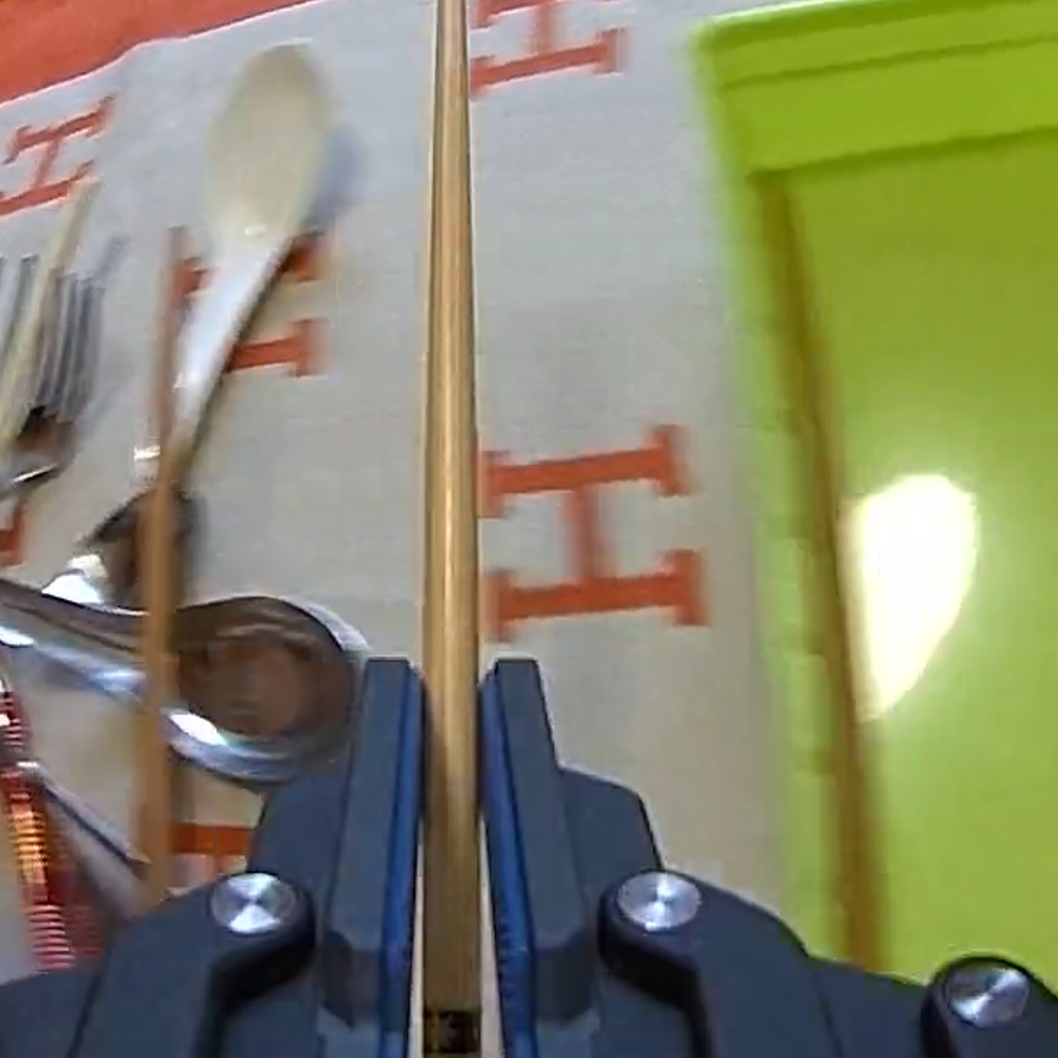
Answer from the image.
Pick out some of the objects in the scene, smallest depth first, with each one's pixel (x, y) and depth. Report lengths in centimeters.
1. metal spoon: [106, 571], 26.1 cm
2. white plastic spoon: [266, 148], 28.8 cm

